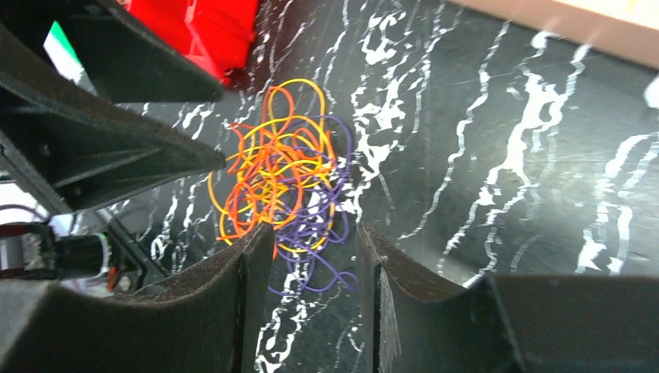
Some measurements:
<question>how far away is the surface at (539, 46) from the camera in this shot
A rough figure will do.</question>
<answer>about 22 cm</answer>
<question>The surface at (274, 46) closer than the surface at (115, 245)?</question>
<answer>yes</answer>
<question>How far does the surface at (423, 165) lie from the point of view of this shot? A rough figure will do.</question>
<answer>about 25 cm</answer>
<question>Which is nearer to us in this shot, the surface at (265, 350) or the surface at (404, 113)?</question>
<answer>the surface at (404, 113)</answer>
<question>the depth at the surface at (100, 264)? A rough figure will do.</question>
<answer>about 47 cm</answer>
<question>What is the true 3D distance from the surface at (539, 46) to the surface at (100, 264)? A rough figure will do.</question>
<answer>about 57 cm</answer>
